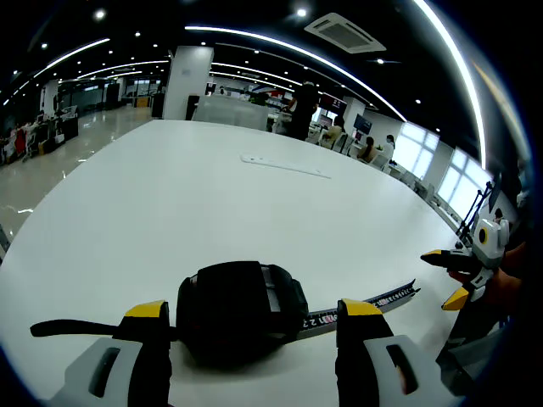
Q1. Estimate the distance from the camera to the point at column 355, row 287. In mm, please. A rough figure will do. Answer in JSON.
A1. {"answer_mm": 202}

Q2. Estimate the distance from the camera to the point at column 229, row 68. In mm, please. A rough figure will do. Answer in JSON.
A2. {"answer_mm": 4581}

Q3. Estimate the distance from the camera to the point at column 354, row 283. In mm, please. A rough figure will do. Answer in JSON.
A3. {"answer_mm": 207}

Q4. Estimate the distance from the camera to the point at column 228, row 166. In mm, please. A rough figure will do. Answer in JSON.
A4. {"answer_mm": 398}

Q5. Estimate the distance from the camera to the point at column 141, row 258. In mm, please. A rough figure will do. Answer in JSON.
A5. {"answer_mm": 161}

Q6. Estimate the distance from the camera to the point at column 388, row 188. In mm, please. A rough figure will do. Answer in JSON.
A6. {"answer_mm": 694}

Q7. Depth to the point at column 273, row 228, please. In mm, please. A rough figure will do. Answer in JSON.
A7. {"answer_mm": 260}

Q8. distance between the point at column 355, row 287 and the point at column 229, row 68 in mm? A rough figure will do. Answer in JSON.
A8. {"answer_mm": 6872}

